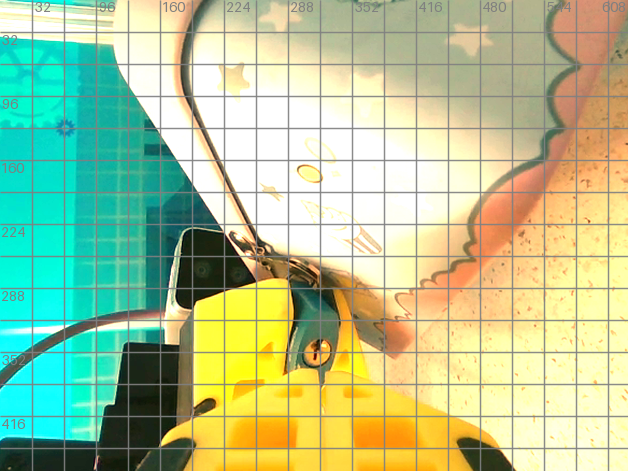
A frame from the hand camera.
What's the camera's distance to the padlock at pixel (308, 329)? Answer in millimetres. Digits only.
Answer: 113
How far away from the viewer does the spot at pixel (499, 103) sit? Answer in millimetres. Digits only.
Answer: 56
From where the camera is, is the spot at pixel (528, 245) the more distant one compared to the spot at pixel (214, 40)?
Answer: yes
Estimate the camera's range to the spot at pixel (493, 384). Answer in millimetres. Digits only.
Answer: 239
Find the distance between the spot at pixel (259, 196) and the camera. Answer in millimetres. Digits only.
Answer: 99
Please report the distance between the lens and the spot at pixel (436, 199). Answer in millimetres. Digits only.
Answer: 63
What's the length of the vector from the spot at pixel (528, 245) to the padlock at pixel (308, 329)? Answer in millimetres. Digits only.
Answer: 145
